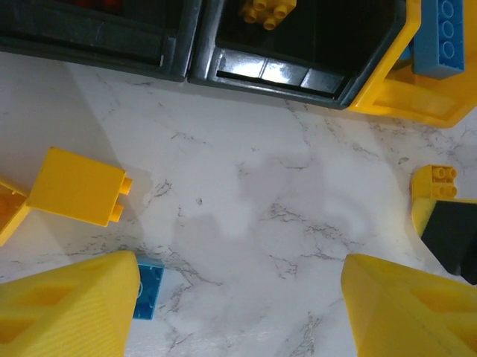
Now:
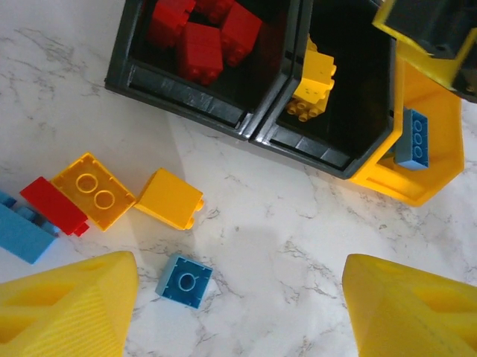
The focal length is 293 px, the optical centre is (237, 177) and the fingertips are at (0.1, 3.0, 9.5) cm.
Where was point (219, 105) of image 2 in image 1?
[122, 35]
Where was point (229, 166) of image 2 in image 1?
[174, 120]
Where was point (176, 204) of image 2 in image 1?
[86, 194]
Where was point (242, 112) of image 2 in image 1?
[160, 39]
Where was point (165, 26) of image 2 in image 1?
out of view
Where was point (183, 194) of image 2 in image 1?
[94, 179]
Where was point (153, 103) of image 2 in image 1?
[24, 50]
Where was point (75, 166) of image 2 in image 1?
out of view
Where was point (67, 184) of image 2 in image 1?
out of view
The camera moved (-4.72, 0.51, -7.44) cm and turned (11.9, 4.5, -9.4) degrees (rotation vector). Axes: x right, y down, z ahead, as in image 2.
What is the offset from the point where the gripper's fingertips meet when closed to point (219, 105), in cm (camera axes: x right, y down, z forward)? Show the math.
In image 1: (122, 35)
Lens distortion: small
Corrected for the turn = (122, 35) rotated by (-11.9, -4.5, 9.4) degrees = (124, 84)
Shift in x = 124 - 219 = -95 px
Pixels from centre = 124 - 237 = -113 px
Depth = (focal length * move right - pixels from centre * move ahead) / shift = (293 * (-4.72) - (-113) * (-7.44)) / (-95) = (-1382.96 - 840.72) / (-95) = -2223.68 / (-95) = 23.4 cm
Right of the camera = (x - centre x) * depth / focal length = (219 - 237) * 23.4 / 293 = -1.4 cm
Down from the camera = (y - centre y) * depth / focal length = (105 - 177) * 23.4 / 293 = -5.8 cm
From the fingertips = (right, down, depth) - fingertips = (-1.4, -5.8, 23.4) - (0.1, 3.0, 9.5) = (-1.5, -8.8, 13.9) cm
Would closing now pinch that exact spot? no
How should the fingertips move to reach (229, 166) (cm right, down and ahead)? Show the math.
In image 1: (174, 120)
Lens distortion: small
Corrected for the turn = (174, 120) rotated by (-11.9, -4.5, 9.4) degrees = (156, 170)
Shift in x = 156 - 229 = -73 px
Pixels from centre = 156 - 237 = -81 px
Depth = (focal length * move right - pixels from centre * move ahead) / shift = (293 * (-4.72) - (-81) * (-7.44)) / (-73) = (-1382.96 - 602.64) / (-73) = -1985.6 / (-73) = 27.2 cm
Right of the camera = (x - centre x) * depth / focal length = (229 - 237) * 27.2 / 293 = -0.7 cm
Down from the camera = (y - centre y) * depth / focal length = (166 - 177) * 27.2 / 293 = -1.0 cm
From the fingertips = (right, down, depth) - fingertips = (-0.7, -1.0, 27.2) - (0.1, 3.0, 9.5) = (-0.8, -4.0, 17.7) cm
Would closing now pinch that exact spot? no
